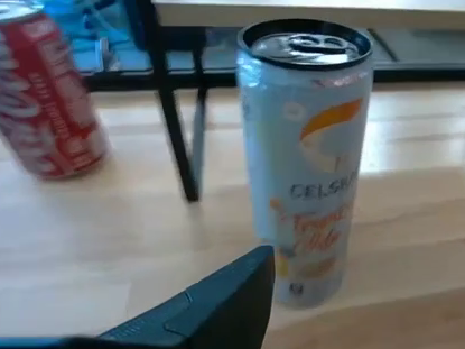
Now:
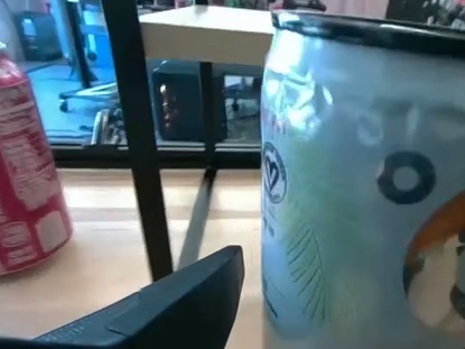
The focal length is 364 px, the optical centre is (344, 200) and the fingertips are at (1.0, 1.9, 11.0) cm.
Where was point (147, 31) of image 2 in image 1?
[159, 9]
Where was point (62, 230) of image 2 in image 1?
[103, 142]
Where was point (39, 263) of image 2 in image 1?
[92, 166]
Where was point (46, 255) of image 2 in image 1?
[96, 160]
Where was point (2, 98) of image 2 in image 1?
[52, 47]
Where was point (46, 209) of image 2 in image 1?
[91, 127]
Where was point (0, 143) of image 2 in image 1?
[55, 81]
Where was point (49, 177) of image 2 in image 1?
[89, 104]
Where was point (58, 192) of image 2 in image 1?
[96, 114]
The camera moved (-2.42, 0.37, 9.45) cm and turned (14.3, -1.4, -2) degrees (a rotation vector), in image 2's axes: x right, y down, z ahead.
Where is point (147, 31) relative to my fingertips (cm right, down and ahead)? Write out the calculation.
Match in image 1: (159, 9)
Lens distortion: small
Corrected for the turn = (159, 9) rotated by (-14.3, 1.4, 2) degrees = (191, 109)
Parallax in y = 109 - 31 = 78 px
Pixels from centre = 109 - 200 = -91 px
Depth = (focal length * move down - pixels from centre * move ahead) / parallax = (364 * 0.37 - (-91) * 9.45) / 78 = (134.68 - (-859.95)) / 78 = 994.63 / 78 = 12.8 cm
Right of the camera = (x - centre x) * depth / focal length = (147 - 344) * 12.8 / 364 = -6.9 cm
Down from the camera = (y - centre y) * depth / focal length = (31 - 200) * 12.8 / 364 = -5.9 cm
From the fingertips = (right, down, depth) - fingertips = (-6.9, -5.9, 12.8) - (1.0, 1.9, 11.0) = (-7.9, -7.8, 1.8) cm
If I closed now, would that point be between the fingertips? no
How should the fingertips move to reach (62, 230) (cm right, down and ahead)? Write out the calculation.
Match in image 1: (103, 142)
Lens distortion: small
Corrected for the turn = (103, 142) rotated by (-14.3, 1.4, 2) degrees = (119, 226)
Parallax in x = 119 - 62 = 57 px
Pixels from centre = 119 - 344 = -225 px
Depth = (focal length * move right - pixels from centre * move ahead) / parallax = (364 * (-2.42) - (-225) * 9.45) / 57 = (-880.88 - (-2126.25)) / 57 = 1245.37 / 57 = 21.8 cm
Right of the camera: about -17.1 cm
Down from the camera: about 1.8 cm
From the fingertips = (right, down, depth) - fingertips = (-17.1, 1.8, 21.8) - (1.0, 1.9, 11.0) = (-18.1, -0.1, 10.8) cm
If I closed now, would that point be between the fingertips? no
